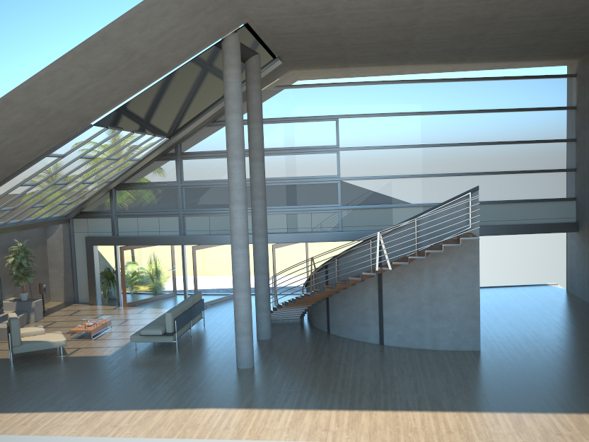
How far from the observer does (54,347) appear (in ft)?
47.6

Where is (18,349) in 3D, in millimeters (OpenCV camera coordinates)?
(-6279, 2922, 14128)

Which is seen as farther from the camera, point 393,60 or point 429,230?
point 393,60

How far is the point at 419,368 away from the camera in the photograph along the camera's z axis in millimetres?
12788

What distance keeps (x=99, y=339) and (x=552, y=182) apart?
550 inches

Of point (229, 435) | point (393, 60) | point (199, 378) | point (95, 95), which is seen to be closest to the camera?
point (229, 435)

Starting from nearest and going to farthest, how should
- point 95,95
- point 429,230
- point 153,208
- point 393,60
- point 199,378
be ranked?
1. point 95,95
2. point 199,378
3. point 429,230
4. point 393,60
5. point 153,208

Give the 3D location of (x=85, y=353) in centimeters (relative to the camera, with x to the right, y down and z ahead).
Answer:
(-495, 315, 1473)

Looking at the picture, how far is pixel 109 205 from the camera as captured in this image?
805 inches

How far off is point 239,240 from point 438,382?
482 centimetres

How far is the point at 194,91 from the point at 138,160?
4.36 metres

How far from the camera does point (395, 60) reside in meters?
17.7

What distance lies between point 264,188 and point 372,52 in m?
4.66

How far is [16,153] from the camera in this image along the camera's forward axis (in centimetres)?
1234

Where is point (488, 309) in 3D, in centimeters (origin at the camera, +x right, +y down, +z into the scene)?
(555, 252, 1791)

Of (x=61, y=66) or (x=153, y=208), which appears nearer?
(x=61, y=66)

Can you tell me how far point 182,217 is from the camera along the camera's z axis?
19700mm

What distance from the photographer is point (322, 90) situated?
18876 millimetres

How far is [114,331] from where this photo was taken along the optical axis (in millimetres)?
16884

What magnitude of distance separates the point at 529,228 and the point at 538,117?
11.1 feet

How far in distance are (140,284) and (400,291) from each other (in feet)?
32.1

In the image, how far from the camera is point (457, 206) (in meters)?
13.7

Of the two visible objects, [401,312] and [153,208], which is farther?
[153,208]
